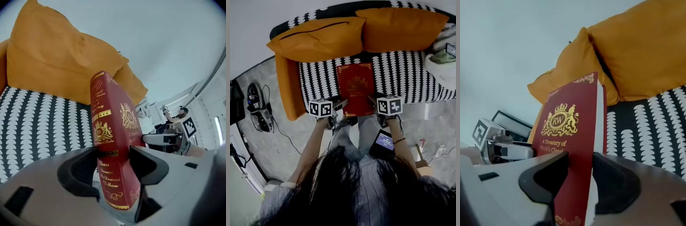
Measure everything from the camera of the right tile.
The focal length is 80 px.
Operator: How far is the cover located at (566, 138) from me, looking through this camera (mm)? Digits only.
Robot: 120
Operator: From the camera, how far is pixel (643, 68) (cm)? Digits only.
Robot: 20.7
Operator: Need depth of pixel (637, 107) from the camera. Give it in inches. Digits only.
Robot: 11.6
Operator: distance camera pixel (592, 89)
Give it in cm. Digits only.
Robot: 12.8
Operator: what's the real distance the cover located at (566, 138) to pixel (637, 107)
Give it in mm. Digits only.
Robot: 342
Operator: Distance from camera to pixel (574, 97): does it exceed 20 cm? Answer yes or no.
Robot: No.
